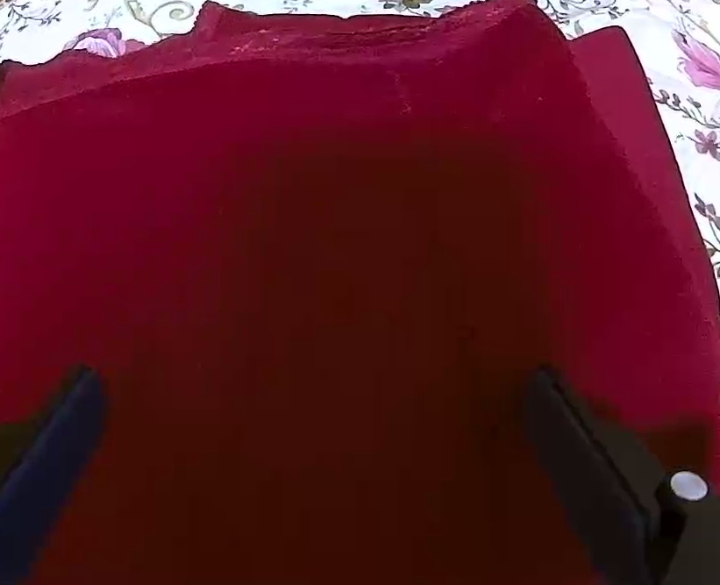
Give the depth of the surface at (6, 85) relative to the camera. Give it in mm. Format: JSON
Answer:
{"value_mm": 248}
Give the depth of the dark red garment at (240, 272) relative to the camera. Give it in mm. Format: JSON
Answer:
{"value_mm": 161}
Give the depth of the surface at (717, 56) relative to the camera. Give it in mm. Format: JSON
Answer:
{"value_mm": 251}
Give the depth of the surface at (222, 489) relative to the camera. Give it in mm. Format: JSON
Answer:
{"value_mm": 135}
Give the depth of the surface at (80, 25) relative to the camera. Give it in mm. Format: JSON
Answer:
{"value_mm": 289}
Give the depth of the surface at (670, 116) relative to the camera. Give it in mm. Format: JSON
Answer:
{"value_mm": 221}
